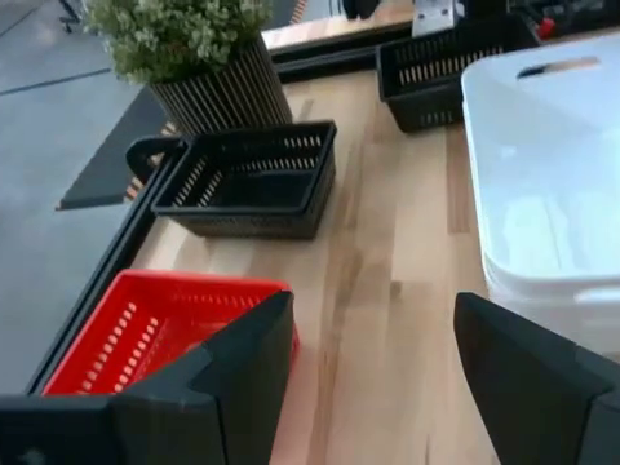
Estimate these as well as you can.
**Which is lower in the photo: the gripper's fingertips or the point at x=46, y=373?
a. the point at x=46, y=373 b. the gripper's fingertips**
a.

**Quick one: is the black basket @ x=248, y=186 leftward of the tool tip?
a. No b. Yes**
b.

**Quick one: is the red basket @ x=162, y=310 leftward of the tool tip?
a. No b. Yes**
b.

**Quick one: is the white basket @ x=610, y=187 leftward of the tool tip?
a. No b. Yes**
a.

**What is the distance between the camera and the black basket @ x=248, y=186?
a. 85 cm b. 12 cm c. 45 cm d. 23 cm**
c.

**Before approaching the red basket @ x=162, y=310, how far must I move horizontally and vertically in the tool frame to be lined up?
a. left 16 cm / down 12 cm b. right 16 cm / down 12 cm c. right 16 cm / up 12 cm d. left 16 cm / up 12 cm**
a.

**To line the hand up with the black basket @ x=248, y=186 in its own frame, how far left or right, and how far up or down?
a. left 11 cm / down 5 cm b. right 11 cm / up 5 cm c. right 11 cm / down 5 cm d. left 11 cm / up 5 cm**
a.

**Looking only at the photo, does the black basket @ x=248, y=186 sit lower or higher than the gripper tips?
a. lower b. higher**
b.

